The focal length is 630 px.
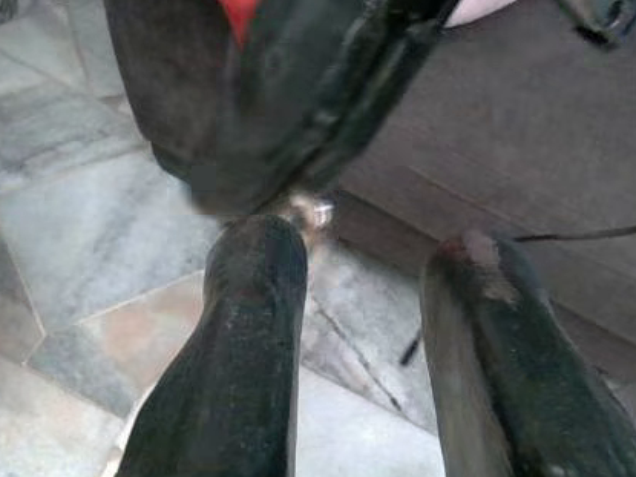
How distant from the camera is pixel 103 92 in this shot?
3.935ft

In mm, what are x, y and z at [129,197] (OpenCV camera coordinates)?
(-328, -71, 1071)

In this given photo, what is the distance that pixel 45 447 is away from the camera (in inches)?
32.34

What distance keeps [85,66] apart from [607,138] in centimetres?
98.8

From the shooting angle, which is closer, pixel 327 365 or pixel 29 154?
pixel 327 365

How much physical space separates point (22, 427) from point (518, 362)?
90.9cm

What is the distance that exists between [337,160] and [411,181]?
0.65m

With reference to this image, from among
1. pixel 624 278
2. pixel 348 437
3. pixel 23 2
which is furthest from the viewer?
pixel 23 2

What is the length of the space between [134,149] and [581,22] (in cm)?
107.5

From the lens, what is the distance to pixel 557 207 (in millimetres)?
705

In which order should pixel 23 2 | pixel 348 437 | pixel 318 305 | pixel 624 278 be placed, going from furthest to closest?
pixel 23 2 > pixel 318 305 > pixel 348 437 > pixel 624 278

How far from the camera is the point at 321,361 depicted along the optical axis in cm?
95.2

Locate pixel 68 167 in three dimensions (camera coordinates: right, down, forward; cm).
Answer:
(-43.9, -12.3, 108.1)

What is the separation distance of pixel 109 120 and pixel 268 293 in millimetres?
1174

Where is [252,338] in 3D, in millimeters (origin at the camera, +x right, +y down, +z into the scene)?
(-7, 11, 67)

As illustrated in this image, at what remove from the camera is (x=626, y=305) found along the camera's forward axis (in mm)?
746

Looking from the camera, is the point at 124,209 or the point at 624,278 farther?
the point at 124,209

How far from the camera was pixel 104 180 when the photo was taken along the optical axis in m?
1.08

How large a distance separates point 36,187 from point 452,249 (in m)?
1.08

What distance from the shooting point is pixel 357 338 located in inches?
38.69

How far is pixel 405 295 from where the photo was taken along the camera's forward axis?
103.9 centimetres

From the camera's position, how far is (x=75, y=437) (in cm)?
83.4

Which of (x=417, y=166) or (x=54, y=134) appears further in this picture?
(x=54, y=134)
